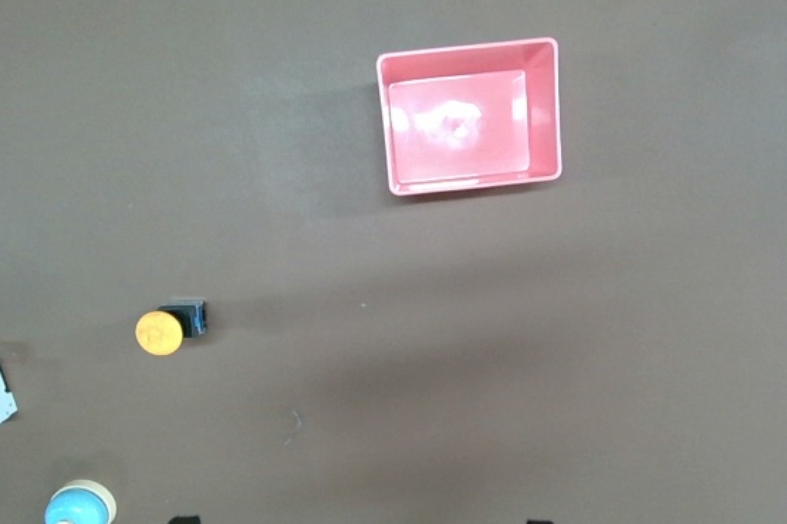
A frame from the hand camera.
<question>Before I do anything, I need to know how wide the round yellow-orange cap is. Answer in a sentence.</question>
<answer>The true width of the round yellow-orange cap is 4.0 cm.</answer>
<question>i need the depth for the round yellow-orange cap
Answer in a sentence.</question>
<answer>The image puts the round yellow-orange cap at a depth of 46.4 cm.</answer>
